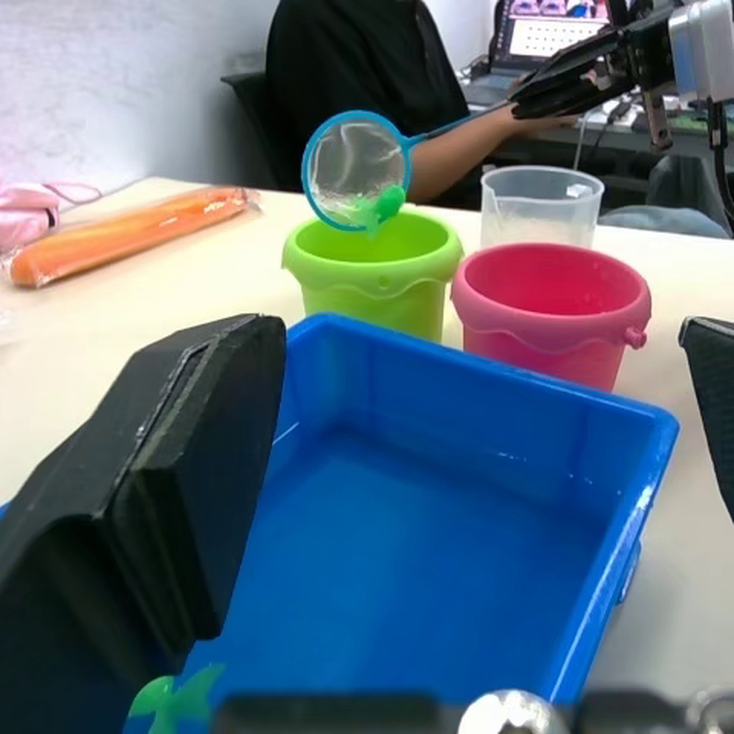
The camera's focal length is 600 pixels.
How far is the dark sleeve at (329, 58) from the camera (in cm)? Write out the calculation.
Real span ≈ 16.0 cm
Edges: (270, 77), (366, 47)
Apparent span = √((366 − 270)² + (77 − 47)²) = 101 px
Distance = focal length × real span / apparent span = 600 × 16.0 / 101 = 95.0 cm
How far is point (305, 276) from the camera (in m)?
0.351
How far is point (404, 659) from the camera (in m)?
0.222
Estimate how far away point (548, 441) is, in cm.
27.5
